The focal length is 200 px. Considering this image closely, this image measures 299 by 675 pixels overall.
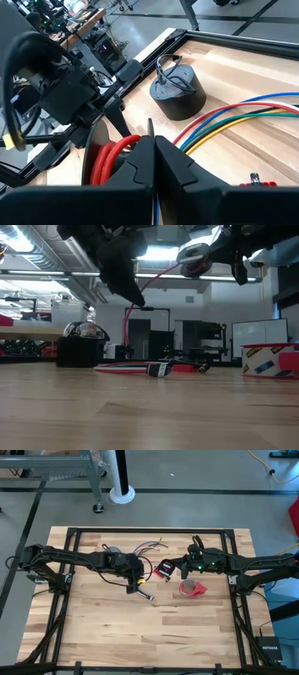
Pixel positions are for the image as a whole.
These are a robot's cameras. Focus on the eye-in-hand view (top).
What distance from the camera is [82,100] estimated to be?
0.234m

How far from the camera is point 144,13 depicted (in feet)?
12.685

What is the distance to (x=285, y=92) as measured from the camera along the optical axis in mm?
370

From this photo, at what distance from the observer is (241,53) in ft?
1.616

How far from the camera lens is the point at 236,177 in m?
0.319

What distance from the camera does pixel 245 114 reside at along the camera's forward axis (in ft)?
1.234

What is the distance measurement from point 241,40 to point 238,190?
1.799 feet

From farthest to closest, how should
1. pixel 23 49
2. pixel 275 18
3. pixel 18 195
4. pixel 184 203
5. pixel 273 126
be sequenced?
pixel 275 18
pixel 273 126
pixel 23 49
pixel 184 203
pixel 18 195

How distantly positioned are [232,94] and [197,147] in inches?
5.33

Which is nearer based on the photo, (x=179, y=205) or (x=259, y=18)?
(x=179, y=205)

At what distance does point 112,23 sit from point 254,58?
15.753ft

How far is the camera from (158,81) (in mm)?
439

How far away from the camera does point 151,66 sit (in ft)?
2.169

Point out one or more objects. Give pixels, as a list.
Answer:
- black-and-red coil (113,160)

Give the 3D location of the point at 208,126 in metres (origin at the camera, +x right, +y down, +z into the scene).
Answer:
(0.115, 0.028, 0.408)

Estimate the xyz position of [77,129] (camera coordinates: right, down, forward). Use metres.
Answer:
(-0.089, 0.021, 0.243)

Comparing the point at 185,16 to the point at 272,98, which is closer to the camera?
the point at 272,98

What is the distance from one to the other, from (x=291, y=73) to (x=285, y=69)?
1.7 cm
